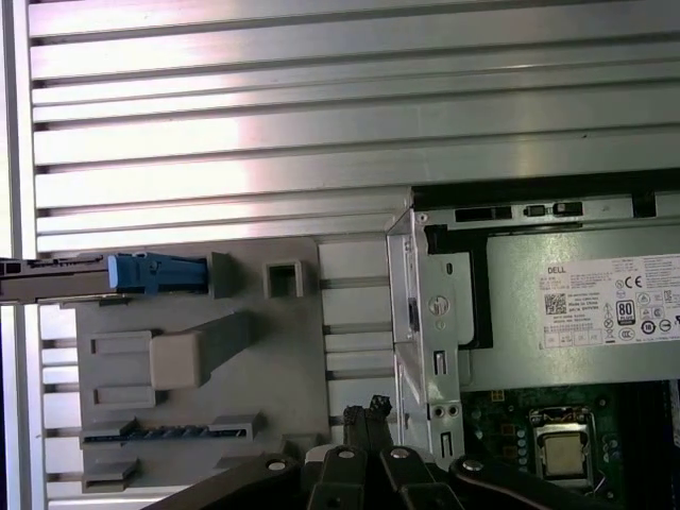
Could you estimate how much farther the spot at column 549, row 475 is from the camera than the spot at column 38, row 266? 4.6 in
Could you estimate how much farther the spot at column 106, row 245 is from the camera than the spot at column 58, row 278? 6.2 in
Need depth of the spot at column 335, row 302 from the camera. 14.5 in
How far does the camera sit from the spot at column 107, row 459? 14.3 in
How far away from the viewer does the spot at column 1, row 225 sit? 15.0 in
